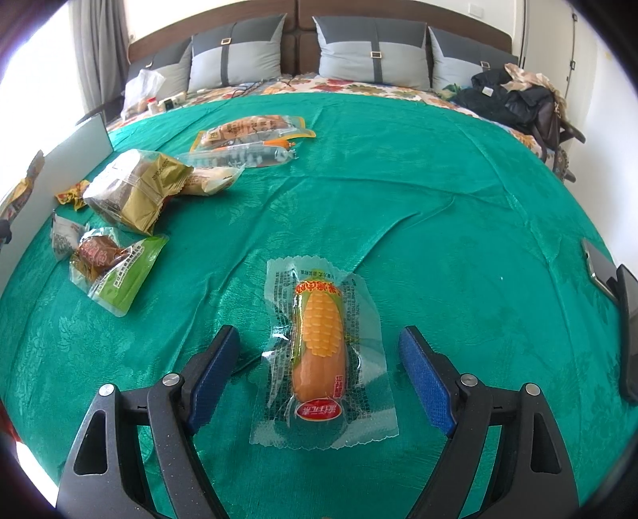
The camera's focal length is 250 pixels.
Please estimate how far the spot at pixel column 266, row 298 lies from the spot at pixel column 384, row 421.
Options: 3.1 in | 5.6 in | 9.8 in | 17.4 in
3.1 in
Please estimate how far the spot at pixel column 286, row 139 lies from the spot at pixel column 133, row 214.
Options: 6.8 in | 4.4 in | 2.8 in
6.8 in
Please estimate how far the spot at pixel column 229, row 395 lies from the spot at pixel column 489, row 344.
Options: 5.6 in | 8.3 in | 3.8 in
5.6 in
